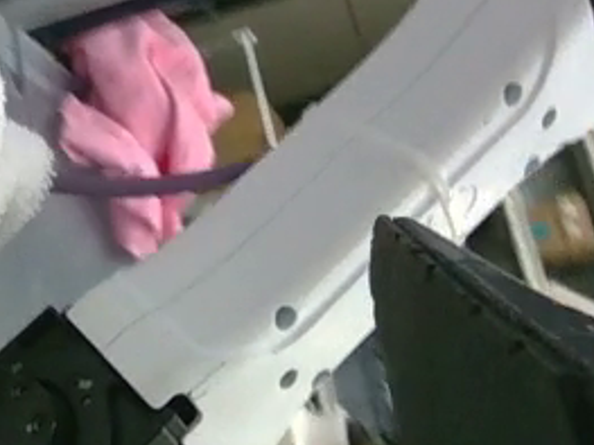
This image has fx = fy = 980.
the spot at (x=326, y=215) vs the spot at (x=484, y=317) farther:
The spot at (x=326, y=215)
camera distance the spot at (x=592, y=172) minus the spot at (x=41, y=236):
132.7 inches
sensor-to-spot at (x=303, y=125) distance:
13.1 inches
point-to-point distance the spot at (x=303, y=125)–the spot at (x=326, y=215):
1.5 inches
